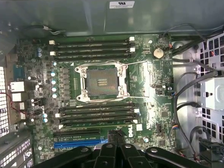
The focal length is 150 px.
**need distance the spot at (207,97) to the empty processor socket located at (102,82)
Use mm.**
Around 177 mm, point to point.

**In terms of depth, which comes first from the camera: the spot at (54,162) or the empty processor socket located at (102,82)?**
The spot at (54,162), it seems.

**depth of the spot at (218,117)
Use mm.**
About 273 mm from the camera.

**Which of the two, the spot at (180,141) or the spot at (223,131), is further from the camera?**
It's the spot at (180,141).

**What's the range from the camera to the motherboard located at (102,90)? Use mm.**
About 292 mm from the camera.

